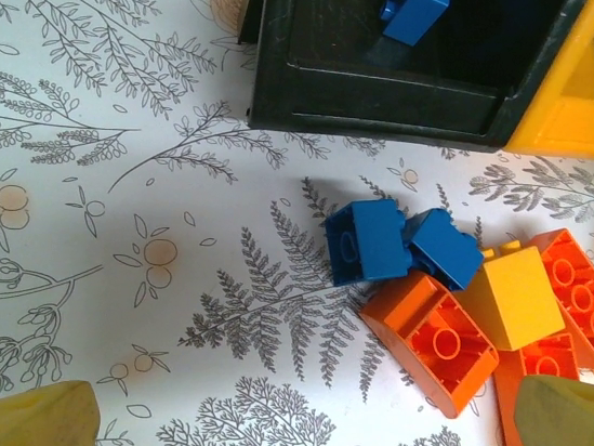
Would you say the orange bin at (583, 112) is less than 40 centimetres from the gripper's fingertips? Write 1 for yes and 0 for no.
1
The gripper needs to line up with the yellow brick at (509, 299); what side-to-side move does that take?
right by 8.8 centimetres
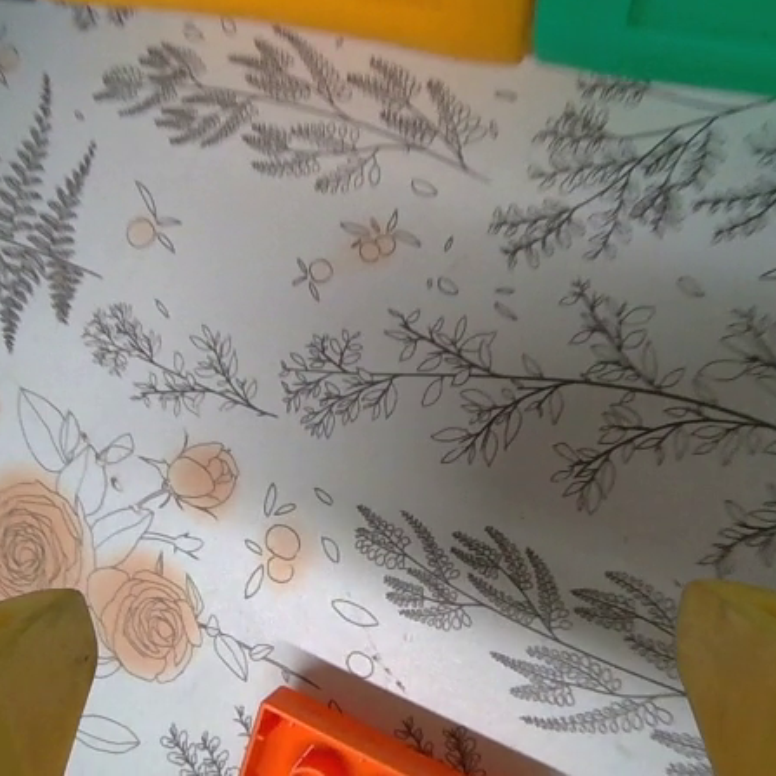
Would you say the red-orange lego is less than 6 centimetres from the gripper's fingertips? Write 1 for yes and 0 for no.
0
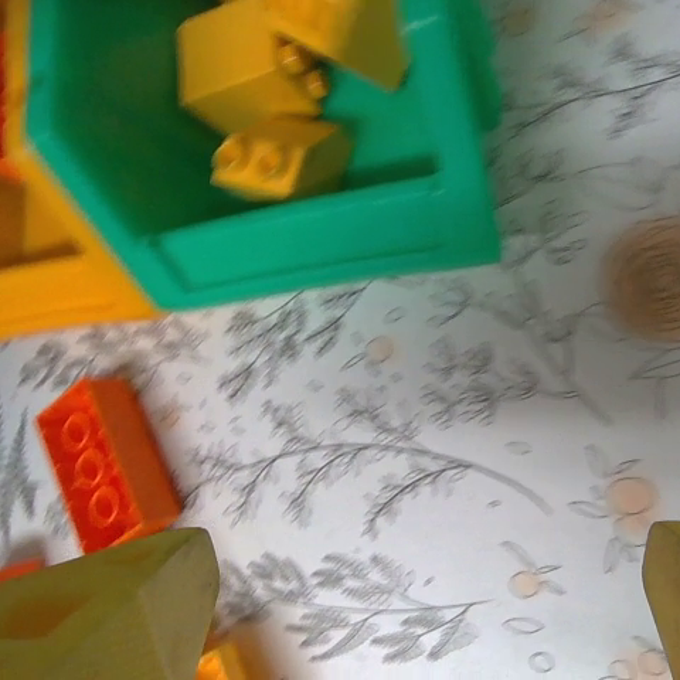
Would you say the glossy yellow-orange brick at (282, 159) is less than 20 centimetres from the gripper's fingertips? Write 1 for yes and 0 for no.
1
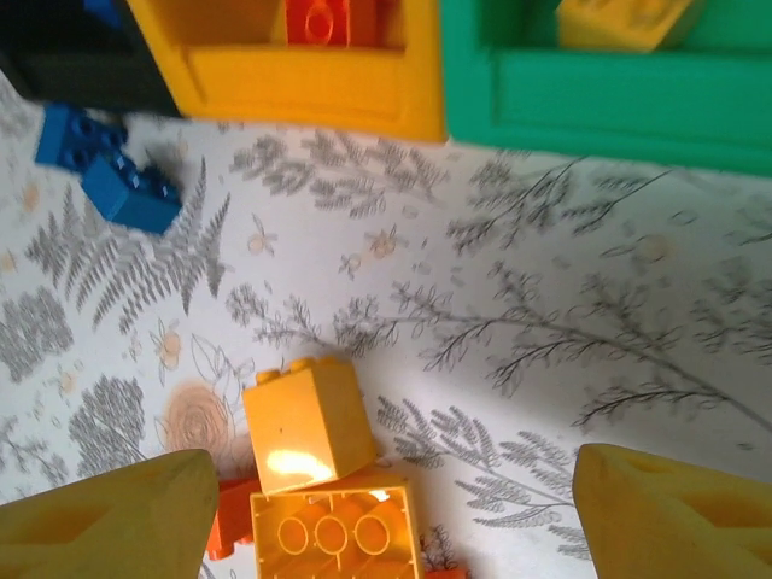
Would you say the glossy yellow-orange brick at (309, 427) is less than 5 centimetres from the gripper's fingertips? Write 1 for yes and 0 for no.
0
